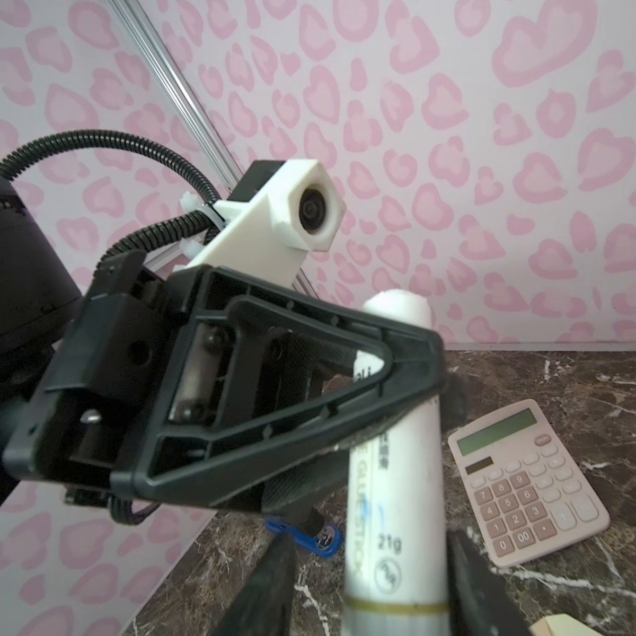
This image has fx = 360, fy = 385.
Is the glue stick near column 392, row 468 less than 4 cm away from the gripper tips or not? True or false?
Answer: true
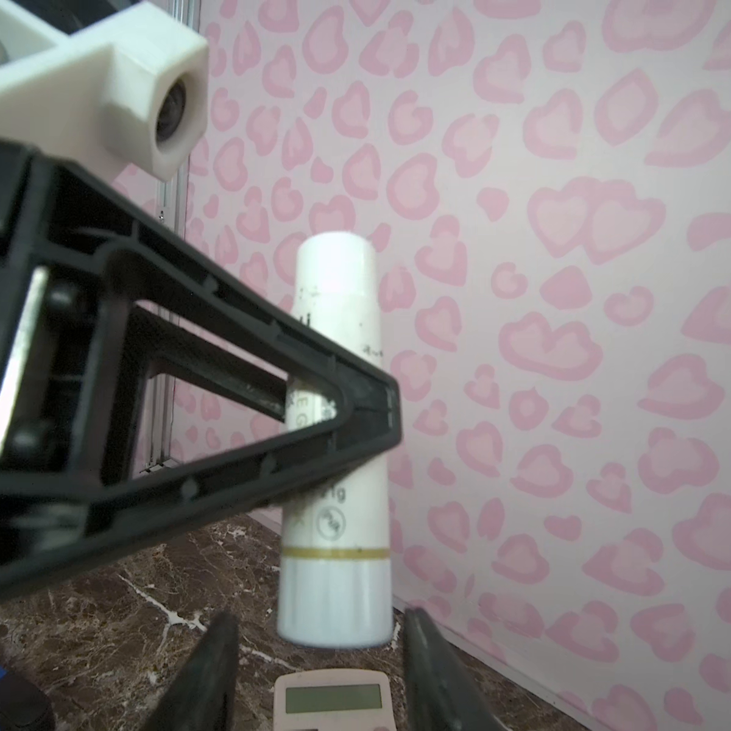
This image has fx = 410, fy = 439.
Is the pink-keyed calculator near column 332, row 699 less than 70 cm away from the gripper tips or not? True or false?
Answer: true
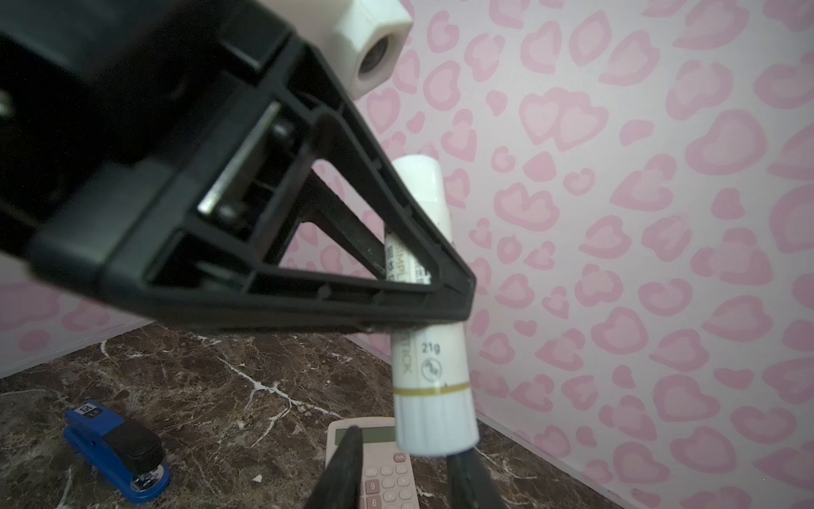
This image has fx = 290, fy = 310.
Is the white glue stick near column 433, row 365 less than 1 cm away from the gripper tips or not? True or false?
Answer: false
